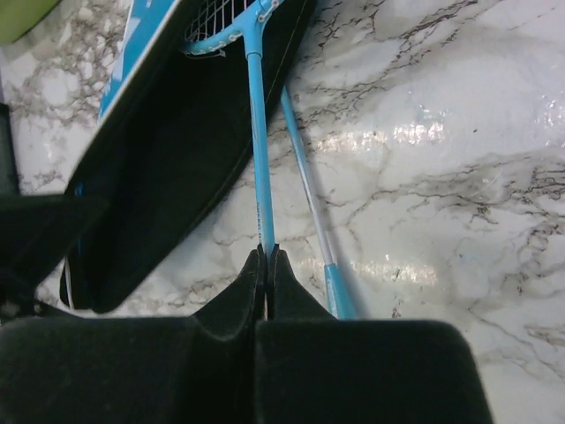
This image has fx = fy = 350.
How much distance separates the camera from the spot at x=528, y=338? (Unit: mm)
209
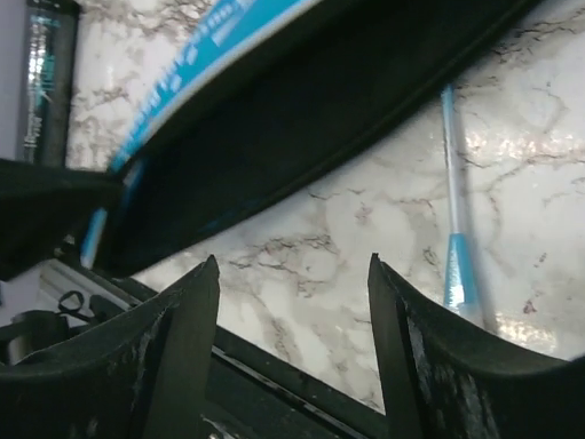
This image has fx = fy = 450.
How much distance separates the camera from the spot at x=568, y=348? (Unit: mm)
247
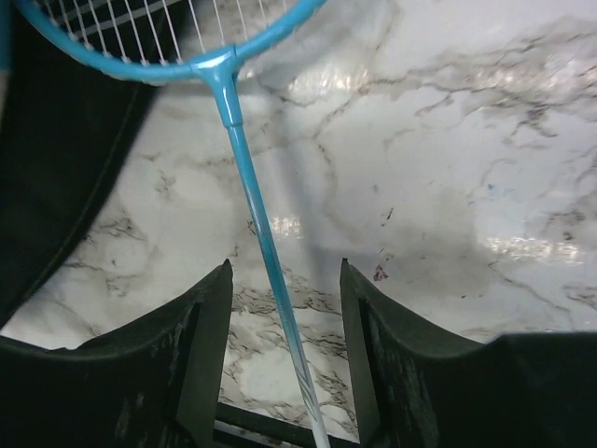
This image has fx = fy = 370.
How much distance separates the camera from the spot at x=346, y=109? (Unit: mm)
169
